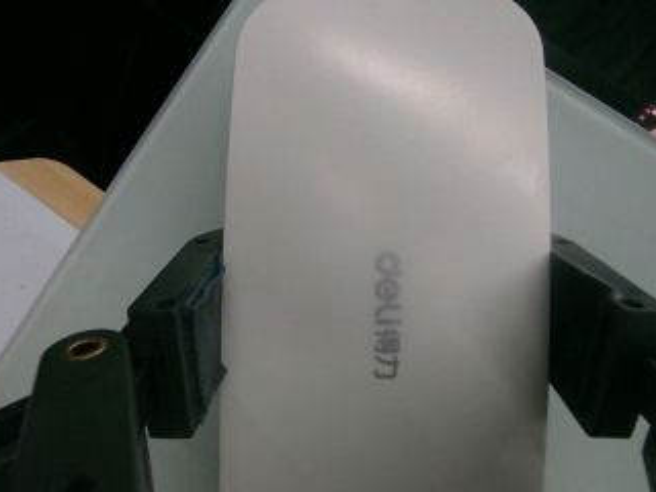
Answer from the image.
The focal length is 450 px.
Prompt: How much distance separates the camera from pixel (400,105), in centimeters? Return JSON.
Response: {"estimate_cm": 8.6}

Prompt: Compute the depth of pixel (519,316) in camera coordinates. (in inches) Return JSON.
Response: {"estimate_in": 3.3}

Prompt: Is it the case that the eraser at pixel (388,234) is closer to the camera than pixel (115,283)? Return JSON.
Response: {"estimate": true}

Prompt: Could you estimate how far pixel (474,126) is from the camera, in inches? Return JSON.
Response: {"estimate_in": 3.3}

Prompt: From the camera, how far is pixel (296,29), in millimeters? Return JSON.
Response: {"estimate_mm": 87}

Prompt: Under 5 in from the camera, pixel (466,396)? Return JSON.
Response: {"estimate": true}

